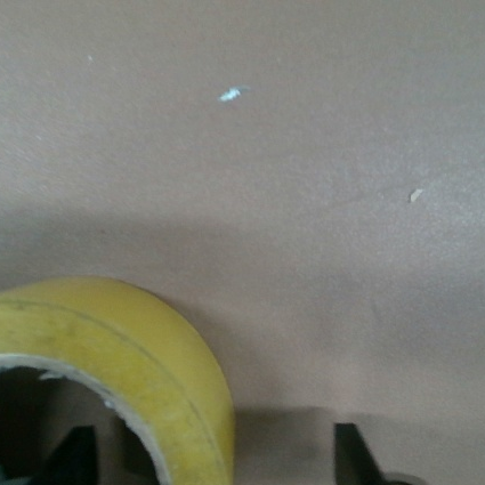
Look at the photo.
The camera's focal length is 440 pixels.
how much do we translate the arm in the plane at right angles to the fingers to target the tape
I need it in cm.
2.4 centimeters left, 5.2 centimeters up
